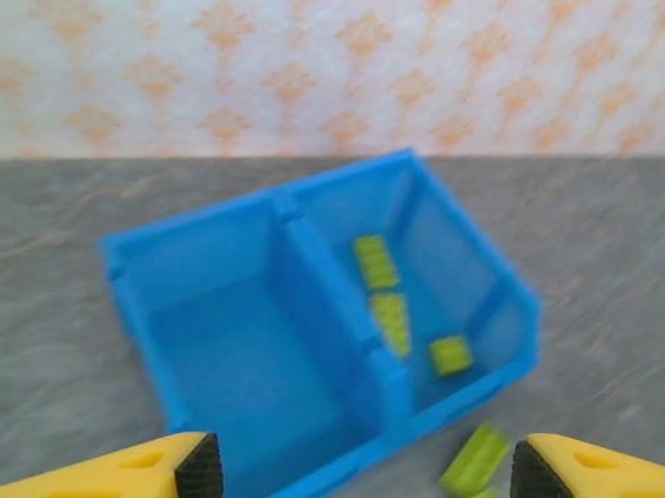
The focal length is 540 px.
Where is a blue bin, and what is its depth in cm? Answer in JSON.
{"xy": [239, 294], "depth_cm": 53.6}
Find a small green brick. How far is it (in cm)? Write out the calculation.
Location: (451, 353)
Edge pixels: (445, 337), (456, 372)
Span in the image = sqrt((456 - 445)^2 + (372 - 337)^2) = 37 px
Actual span: about 3.6 cm
Distance from the camera = focal length * actual span / span in the image = 540 * 3.6 / 37 = 52.5 cm
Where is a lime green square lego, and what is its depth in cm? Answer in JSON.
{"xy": [371, 253], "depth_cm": 58.7}
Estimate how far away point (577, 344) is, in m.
0.583
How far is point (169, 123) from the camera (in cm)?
61.3
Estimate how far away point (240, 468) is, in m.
0.442
